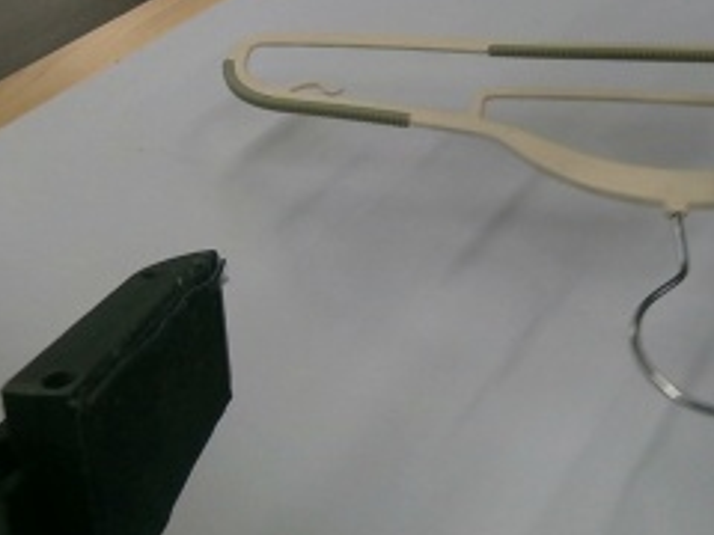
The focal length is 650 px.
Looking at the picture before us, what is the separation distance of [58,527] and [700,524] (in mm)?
209

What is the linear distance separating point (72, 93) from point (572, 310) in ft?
1.136

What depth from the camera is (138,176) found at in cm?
36.9

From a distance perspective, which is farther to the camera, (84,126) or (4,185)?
(84,126)

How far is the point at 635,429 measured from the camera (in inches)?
9.13

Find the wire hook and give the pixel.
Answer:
(641, 337)

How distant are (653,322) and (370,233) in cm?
13.5

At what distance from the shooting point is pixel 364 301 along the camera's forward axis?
29.0cm

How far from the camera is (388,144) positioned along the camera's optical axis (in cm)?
35.6

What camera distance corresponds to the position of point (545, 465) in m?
0.229

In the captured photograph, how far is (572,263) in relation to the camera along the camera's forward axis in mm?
284

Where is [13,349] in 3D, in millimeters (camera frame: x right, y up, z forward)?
(-151, -36, 303)

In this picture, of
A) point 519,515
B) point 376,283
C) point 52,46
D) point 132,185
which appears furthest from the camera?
point 52,46

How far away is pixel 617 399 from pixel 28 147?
357 mm

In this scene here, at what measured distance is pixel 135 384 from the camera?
0.244 ft

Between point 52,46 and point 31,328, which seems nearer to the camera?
point 31,328

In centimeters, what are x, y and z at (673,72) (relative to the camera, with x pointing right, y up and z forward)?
(18.7, 11.5, 36.1)

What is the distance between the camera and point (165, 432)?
8.1cm
